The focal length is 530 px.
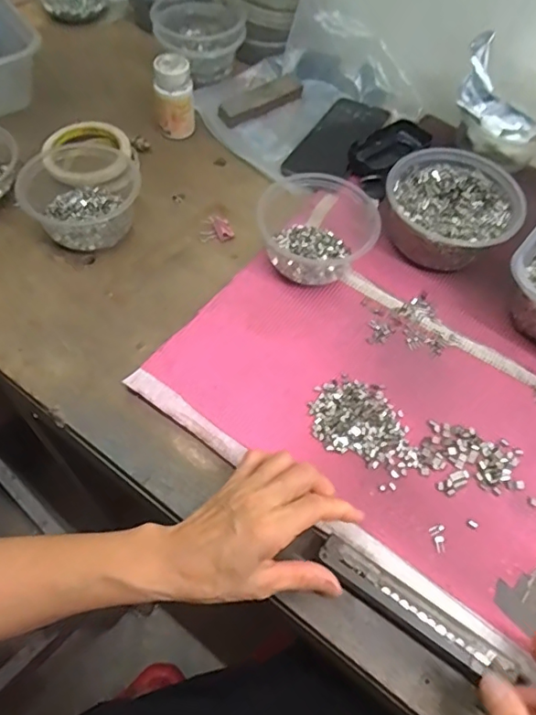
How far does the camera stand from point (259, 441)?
0.452 metres

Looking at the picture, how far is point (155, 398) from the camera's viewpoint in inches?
18.13

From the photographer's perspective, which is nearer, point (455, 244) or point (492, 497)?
point (492, 497)

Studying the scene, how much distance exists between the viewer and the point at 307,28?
67.1 centimetres

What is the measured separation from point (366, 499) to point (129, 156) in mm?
455

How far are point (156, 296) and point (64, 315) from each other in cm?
8.9

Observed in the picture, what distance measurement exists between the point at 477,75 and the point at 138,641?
102.7cm

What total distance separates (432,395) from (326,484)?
0.482ft

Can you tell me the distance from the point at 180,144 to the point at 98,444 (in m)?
0.389

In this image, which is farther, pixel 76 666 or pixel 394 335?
pixel 76 666

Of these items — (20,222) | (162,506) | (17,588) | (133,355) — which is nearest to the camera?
(17,588)

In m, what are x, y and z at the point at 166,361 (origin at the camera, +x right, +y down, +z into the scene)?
(-0.092, 0.004, 0.477)

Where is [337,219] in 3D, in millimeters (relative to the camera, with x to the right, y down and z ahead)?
(75, -149, 576)

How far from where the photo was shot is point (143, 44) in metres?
0.826

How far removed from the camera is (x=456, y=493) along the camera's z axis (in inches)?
17.05

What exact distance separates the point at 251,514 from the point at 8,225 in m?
0.412

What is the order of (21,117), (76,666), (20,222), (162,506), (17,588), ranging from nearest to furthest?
(17,588) < (162,506) < (20,222) < (21,117) < (76,666)

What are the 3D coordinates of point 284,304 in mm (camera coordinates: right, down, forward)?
(16, -52, 515)

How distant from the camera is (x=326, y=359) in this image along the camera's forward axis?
0.491m

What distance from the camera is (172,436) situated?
456 millimetres

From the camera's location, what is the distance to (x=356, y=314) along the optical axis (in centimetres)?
51.8

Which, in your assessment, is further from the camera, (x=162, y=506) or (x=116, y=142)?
(x=116, y=142)

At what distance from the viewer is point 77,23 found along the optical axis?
0.784 meters
